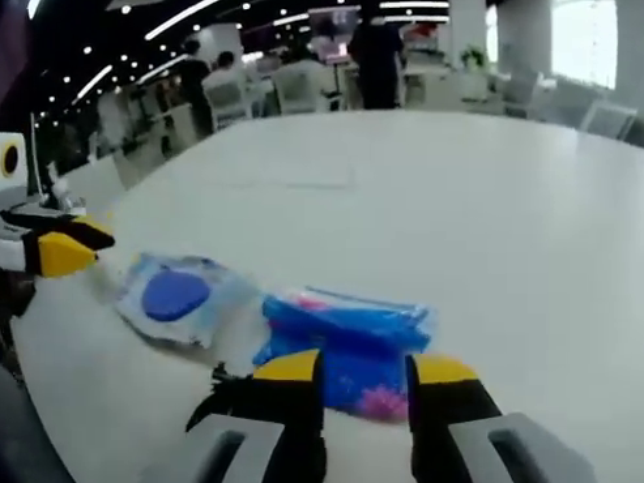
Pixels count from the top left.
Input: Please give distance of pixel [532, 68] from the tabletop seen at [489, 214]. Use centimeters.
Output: 484.5 cm.
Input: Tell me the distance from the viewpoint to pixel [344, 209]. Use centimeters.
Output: 39.6 cm.
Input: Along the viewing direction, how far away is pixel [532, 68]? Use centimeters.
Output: 284.2 cm.
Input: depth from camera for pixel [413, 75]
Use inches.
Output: 97.3 in.
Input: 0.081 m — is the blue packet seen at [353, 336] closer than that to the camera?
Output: No.
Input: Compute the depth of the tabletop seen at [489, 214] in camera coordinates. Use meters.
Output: 0.328 m.
